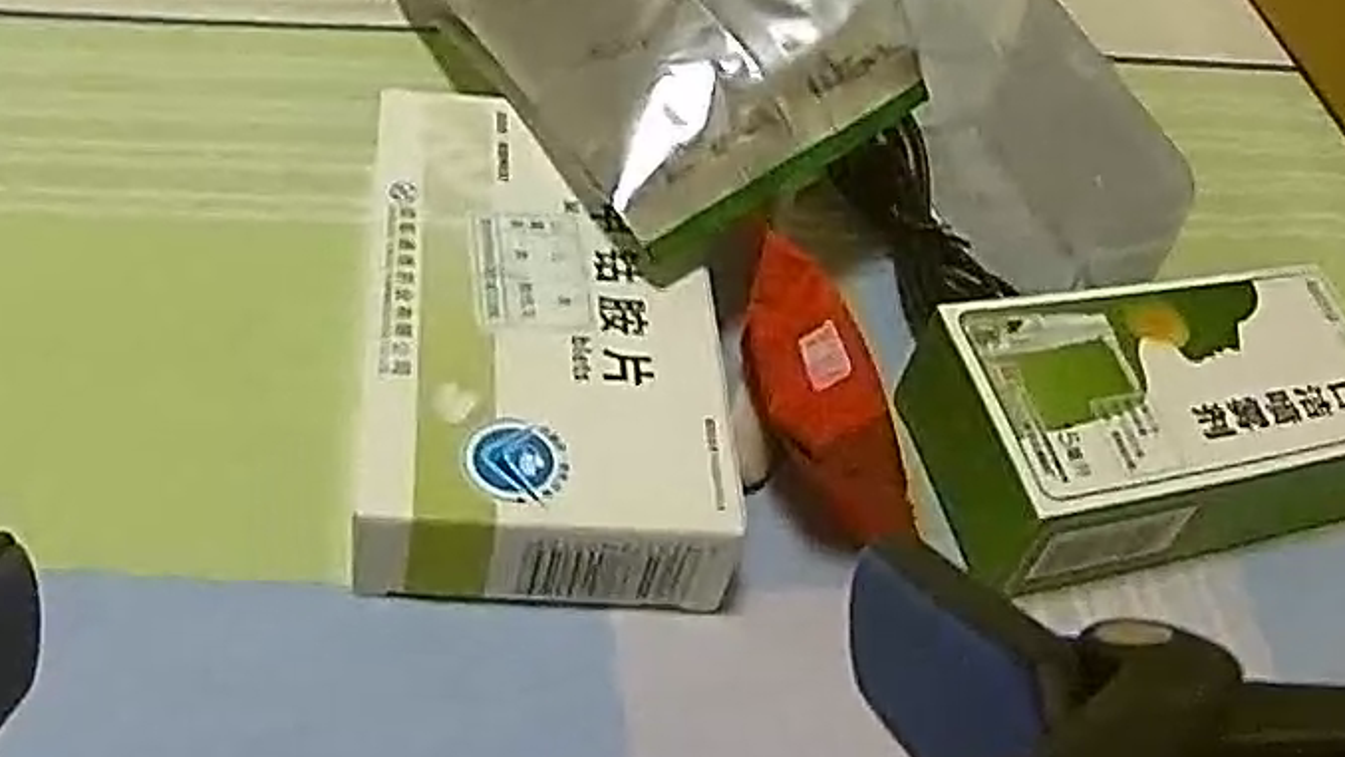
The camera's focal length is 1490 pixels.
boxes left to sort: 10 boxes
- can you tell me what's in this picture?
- a couple of boxes with chinese writing, a shiny silvery package, a red object, some dark cable and a cloudy plastic container are sitting on a colorful surface, with dark gripper fingers at the bottom.
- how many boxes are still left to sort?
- 10 boxes
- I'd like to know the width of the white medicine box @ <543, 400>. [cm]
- 7.2 centimeters
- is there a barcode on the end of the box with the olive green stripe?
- yes, there is
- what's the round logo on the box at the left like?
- a blue circle with a white check-like mark
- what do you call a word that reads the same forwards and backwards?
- it's called a palindrome.
